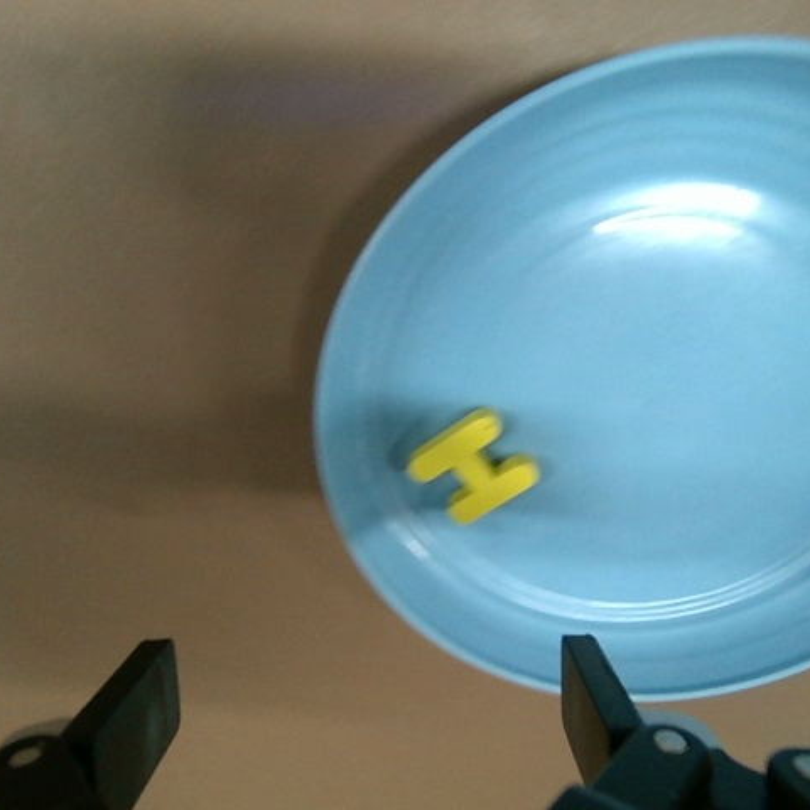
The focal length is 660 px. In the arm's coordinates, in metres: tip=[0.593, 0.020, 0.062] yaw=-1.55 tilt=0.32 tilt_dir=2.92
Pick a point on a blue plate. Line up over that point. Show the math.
Blue plate: at (677, 262)
Spot straight below the gripper: (389, 537)
Gap right in the picture ≈ 0.080 m
Gap up in the picture ≈ 0.083 m
Picture right, in the arm's axes = (cos(yaw), sin(yaw)) = (cos(-1.55), sin(-1.55)) = (0.021, -1.000)
Picture up, in the arm's axes = (-sin(yaw), cos(yaw)) = (1.000, 0.021)
Move = gap right × picture right + gap up × picture up = 0.080 × (0.021, -1.000) + 0.083 × (1.000, 0.021) = (0.085, -0.078) m
Goal = tip + move = (0.593, 0.020) + (0.085, -0.078) = (0.678, -0.058) m
Length of the move = √(0.085² + (-0.078)²) = 0.115 m
Lined up already (within 0.02 m)? 0.115 ≥ 0.02, so no
